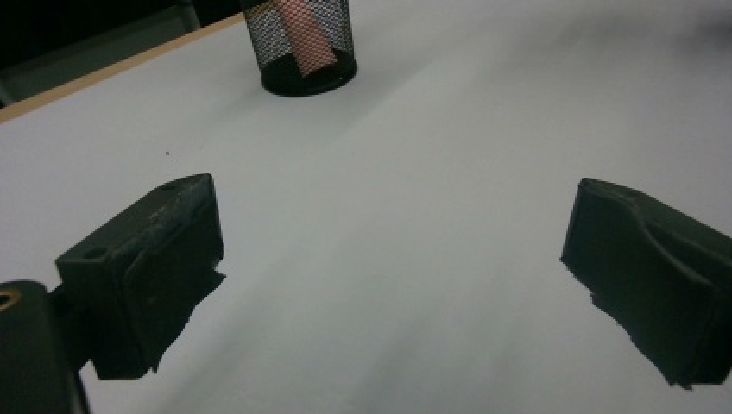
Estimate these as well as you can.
Q: Can you tell how far the point at [151, 323] is from the camera?
A: Around 6.9 cm.
Q: I want to know how far the point at [696, 121] is from the camera.
A: Around 22.7 cm.
Q: Tell me how far into the scene the point at [461, 95] sits, measured from the camera.
A: Around 27.8 cm.
Q: The point at [599, 197] — depth?
A: Around 7.5 cm.
Q: What's the camera's distance to the point at [682, 57]?
A: Around 29.2 cm.
Q: The point at [0, 190] is how far from the camera?
A: Around 24.1 cm.
Q: Please tell me the depth of the point at [663, 90] as seen from the camera.
A: Around 25.8 cm.
Q: The point at [0, 190] and the point at [682, 57]: distance?
A: Around 49.9 cm.
